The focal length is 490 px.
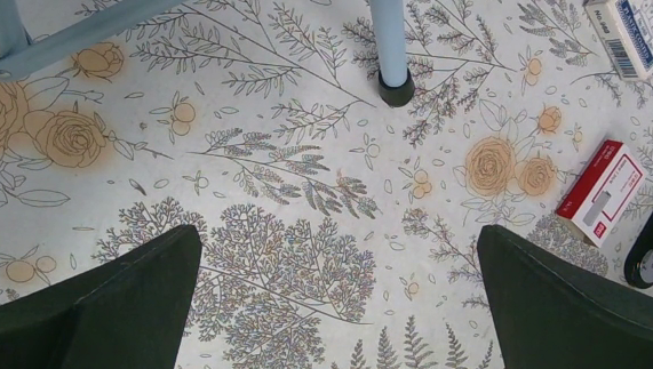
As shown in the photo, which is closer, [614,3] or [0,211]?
[0,211]

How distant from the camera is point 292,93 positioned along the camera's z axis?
26.3cm

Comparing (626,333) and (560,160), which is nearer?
(626,333)

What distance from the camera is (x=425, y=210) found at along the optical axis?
12.02 inches

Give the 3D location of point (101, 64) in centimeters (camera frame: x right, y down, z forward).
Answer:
(-10.5, -5.6, 23.1)

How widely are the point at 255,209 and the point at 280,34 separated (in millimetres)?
94

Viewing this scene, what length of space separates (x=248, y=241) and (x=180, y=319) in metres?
0.139

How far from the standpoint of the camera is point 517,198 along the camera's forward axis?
1.077ft

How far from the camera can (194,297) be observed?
0.268 m

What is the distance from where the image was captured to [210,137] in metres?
0.254

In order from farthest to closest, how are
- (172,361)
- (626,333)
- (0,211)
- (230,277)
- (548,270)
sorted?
(230,277)
(0,211)
(172,361)
(548,270)
(626,333)

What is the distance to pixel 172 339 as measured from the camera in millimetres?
127

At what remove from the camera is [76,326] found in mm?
82

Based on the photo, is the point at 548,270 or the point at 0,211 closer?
the point at 548,270

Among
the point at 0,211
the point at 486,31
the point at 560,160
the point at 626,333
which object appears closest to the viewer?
the point at 626,333

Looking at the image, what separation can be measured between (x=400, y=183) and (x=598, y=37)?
0.583 ft

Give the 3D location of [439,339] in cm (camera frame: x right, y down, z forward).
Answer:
(7.6, 10.4, 32.9)

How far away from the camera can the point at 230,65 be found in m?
0.250

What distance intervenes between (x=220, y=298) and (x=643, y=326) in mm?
232

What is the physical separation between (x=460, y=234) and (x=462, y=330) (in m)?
0.069

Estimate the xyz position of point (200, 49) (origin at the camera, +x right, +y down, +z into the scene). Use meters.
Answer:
(-0.062, -0.067, 0.244)

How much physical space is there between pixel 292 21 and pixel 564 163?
21.4cm

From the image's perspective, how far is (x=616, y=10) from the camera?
303mm
